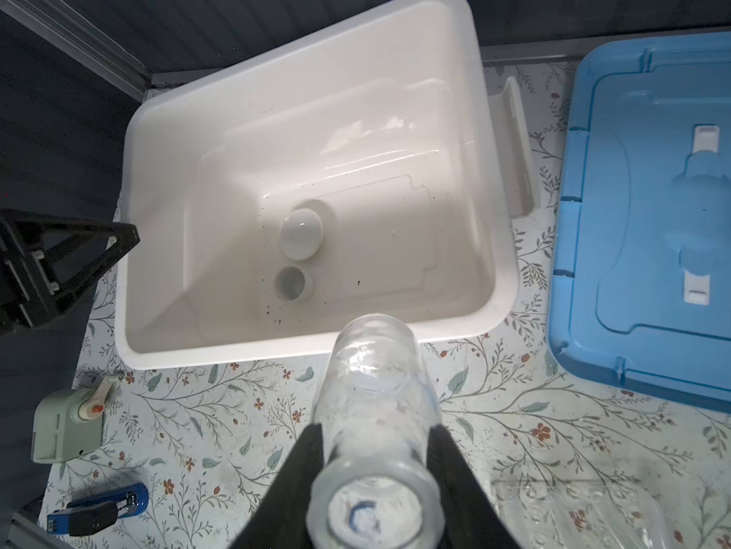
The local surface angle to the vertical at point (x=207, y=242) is 8°.
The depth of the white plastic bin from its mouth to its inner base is 16.6 centimeters.
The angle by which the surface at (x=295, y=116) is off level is 83°.
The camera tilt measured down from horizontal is 69°.
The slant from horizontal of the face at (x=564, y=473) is 0°.
